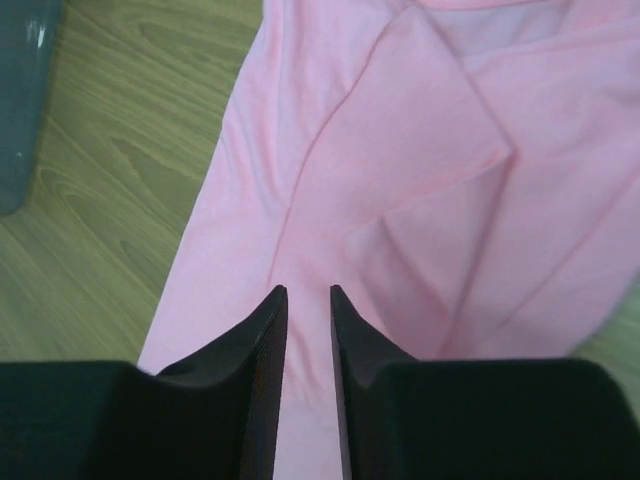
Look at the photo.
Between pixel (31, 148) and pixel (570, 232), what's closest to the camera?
pixel (570, 232)
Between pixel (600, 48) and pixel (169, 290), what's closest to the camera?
pixel (600, 48)
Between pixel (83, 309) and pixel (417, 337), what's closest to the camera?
pixel (417, 337)
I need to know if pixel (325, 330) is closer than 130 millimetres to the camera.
no
